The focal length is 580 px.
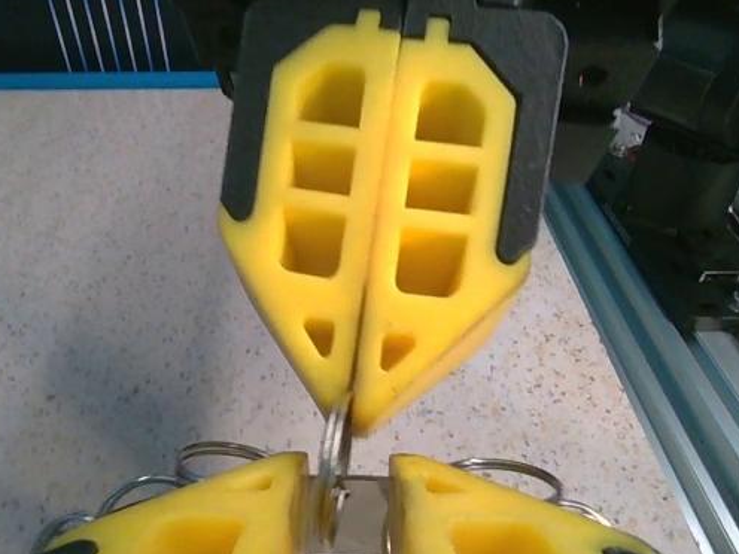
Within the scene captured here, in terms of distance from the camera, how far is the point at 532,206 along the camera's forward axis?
0.089m

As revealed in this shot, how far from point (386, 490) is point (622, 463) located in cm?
21.1

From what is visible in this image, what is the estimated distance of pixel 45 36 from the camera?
1.975 ft

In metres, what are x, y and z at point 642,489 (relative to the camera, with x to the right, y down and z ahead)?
(0.118, 0.092, 0.256)

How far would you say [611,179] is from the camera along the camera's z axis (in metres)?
0.440

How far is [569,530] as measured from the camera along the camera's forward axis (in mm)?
68

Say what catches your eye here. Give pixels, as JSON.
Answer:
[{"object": "keyring", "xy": [334, 454]}]

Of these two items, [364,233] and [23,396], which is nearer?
[364,233]

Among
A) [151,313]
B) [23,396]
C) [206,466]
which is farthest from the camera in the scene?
[151,313]

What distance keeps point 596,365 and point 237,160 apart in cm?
26.7

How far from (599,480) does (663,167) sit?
20.3 centimetres

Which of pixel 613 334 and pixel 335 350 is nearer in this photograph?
pixel 335 350

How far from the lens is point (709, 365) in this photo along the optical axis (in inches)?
12.38

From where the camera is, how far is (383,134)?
0.299 ft

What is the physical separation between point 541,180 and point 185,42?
24.44 inches

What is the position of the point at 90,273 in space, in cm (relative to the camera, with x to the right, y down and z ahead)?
(-17.5, -0.2, 35.4)

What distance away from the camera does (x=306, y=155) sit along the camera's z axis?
0.094 metres

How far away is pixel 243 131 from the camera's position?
9.2 centimetres
